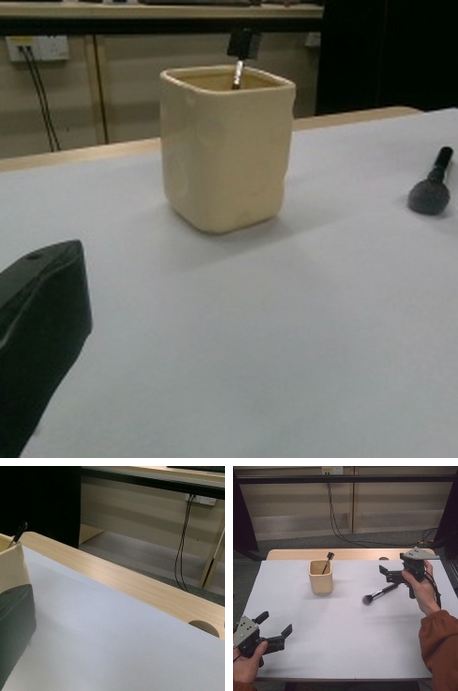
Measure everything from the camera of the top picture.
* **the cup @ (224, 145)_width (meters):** 0.095
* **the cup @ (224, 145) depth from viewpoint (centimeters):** 27.6
